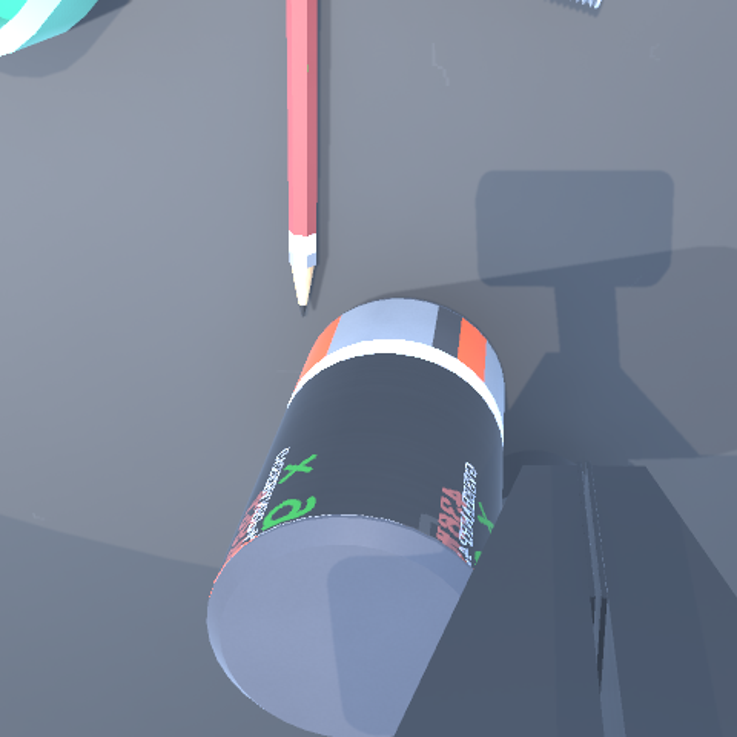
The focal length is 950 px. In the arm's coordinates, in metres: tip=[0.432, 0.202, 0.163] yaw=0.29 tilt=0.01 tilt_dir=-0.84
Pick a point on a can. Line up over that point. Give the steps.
Can: pixel (364, 519)
Spot straight below the gripper: (547, 175)
Error right in the picture ≈ -0.040 m
Error up in the picture ≈ -0.039 m
Picture right, in the arm's axes = (cos(yaw), sin(yaw)) = (cos(0.29), sin(0.29)) = (0.958, 0.286)
Picture up, in the arm's axes = (-sin(yaw), cos(yaw)) = (-0.286, 0.958)
Move = error right × picture right + error up × picture up = -0.040 × (0.958, 0.286) + (-0.039) × (-0.286, 0.958) = (-0.027, -0.049) m
Goal = tip + move = (0.432, 0.202) + (-0.027, -0.049) = (0.405, 0.153) m
Length of the move = √((-0.027)² + (-0.049)²) = 0.056 m
Already lined up (within 0.02 m)? 0.056 ≥ 0.02, so no
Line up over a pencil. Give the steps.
Pencil: pixel (301, 142)
Spot straight below the gripper: (547, 175)
Error right in the picture ≈ -0.071 m
Error up in the picture ≈ 0.012 m
Picture right, in the arm's axes = (cos(yaw), sin(yaw)) = (cos(0.29), sin(0.29)) = (0.958, 0.286)
Picture up, in the arm's axes = (-sin(yaw), cos(yaw)) = (-0.286, 0.958)
Move = error right × picture right + error up × picture up = -0.071 × (0.958, 0.286) + 0.012 × (-0.286, 0.958) = (-0.071, -0.009) m
Goal = tip + move = (0.432, 0.202) + (-0.071, -0.009) = (0.361, 0.193) m
Length of the move = √((-0.071)² + (-0.009)²) = 0.072 m
Already lined up (within 0.02 m)? 0.072 ≥ 0.02, so no
